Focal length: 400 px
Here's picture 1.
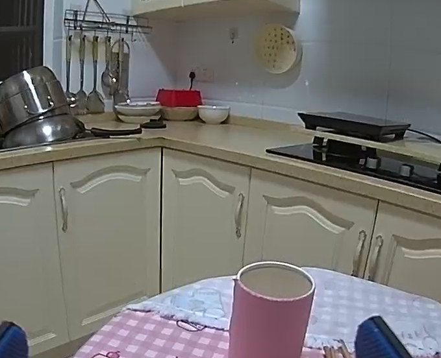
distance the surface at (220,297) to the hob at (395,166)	760 mm.
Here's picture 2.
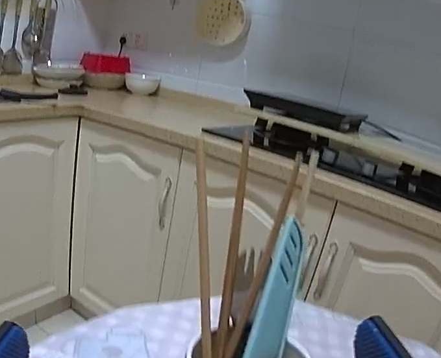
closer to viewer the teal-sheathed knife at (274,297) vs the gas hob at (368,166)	The teal-sheathed knife.
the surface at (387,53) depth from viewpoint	1222 mm.
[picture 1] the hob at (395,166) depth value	1080 mm.
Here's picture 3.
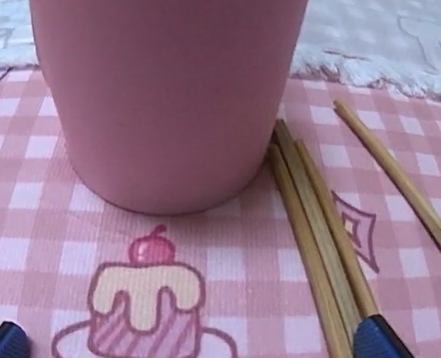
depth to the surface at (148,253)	128 mm.
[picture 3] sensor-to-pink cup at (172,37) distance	82 mm.
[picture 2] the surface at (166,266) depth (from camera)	1090 mm.
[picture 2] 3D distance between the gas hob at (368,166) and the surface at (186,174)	447 mm.
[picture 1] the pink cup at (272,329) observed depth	364 mm.
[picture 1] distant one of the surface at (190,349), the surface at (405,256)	The surface at (405,256).
